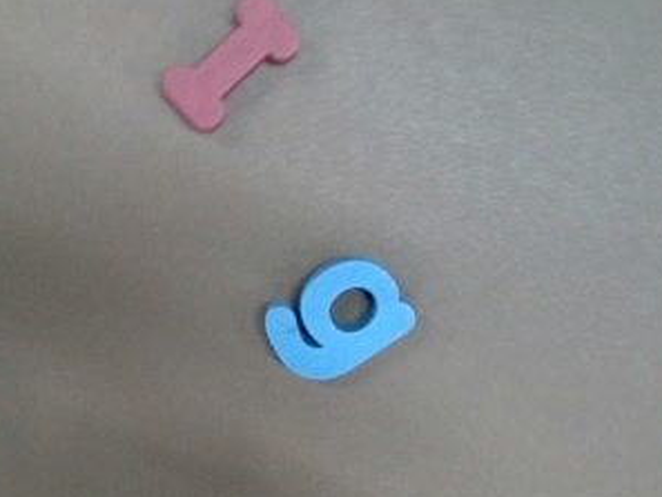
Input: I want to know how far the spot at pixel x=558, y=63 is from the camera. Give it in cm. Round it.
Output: 21cm.
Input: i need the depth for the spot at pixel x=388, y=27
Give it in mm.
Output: 206mm.
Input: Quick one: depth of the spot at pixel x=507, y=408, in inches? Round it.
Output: 9in.
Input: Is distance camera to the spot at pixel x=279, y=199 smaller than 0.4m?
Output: Yes.
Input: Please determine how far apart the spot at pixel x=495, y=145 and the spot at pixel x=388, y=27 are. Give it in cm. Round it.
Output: 4cm.
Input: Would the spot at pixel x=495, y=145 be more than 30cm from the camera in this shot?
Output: No.
